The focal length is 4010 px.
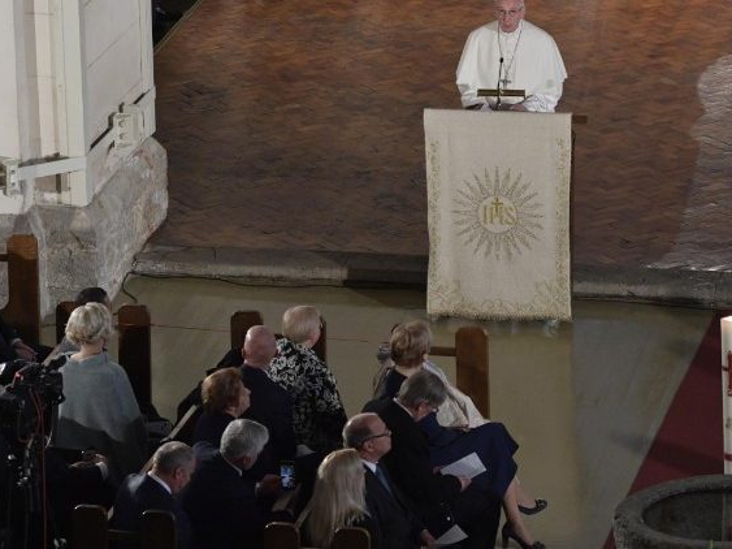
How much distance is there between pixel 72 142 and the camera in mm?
21346

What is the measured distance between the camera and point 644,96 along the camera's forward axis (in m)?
28.4

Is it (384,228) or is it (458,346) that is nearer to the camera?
(458,346)

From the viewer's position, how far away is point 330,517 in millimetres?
13885

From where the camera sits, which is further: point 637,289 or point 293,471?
point 637,289

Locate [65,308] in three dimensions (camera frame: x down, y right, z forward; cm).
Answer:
(16, -135, 1809)

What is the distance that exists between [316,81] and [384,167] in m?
3.29

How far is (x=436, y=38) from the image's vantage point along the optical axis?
30949 mm

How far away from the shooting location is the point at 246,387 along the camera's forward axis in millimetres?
16256

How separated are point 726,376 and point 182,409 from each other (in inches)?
239

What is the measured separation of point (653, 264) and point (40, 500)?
8755mm

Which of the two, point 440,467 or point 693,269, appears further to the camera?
point 693,269

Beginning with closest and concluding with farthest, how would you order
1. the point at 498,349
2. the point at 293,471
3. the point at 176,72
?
1. the point at 293,471
2. the point at 498,349
3. the point at 176,72

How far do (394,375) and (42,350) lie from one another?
3.00 meters

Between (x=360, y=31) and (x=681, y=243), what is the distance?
27.3ft

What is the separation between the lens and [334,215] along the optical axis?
24.7 meters

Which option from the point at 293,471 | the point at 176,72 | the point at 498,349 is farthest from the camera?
the point at 176,72

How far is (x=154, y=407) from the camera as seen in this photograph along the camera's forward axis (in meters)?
18.4

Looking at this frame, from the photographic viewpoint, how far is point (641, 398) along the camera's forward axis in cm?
1977

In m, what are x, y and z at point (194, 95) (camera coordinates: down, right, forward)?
(-1.28, -1.23, 28.80)

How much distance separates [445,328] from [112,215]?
2.08 meters

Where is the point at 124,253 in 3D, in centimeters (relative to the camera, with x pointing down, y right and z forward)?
(-12, -138, 2297)

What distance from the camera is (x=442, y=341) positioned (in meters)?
21.2
